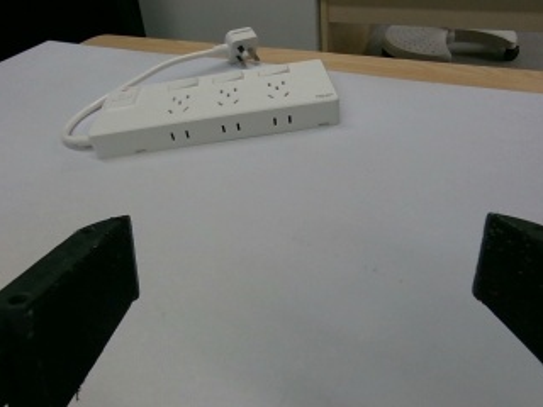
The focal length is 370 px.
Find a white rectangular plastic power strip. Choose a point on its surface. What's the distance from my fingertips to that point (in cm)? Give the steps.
Where the fingertips would meet: at (301, 231), depth ≈ 11.2 cm
White rectangular plastic power strip: at (272, 99), depth ≈ 31.2 cm
Ahead = object depth - fingertip depth = 31.2 - 11.2 = 20.0 cm
Right of the fingertips ≈ -0.8 cm
Down from the fingertips ≈ -9.7 cm
Straight-line distance = √(ahead² + right² + down²) = √(20.0² + (-0.8)² + (-9.7)²) = 22.2 cm
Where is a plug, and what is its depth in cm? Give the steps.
Location: (241, 38)
Opposite edges: (228, 47), (257, 45)
Apparent size = √((257 - 228)² + (47 - 45)²) = 29 px
Physical size ≈ 3.4 cm
Depth = focal length × physical size / apparent size = 370 × 3.4 / 29 = 43.4 cm
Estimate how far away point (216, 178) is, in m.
0.28
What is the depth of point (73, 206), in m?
0.28
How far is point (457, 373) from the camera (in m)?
0.16
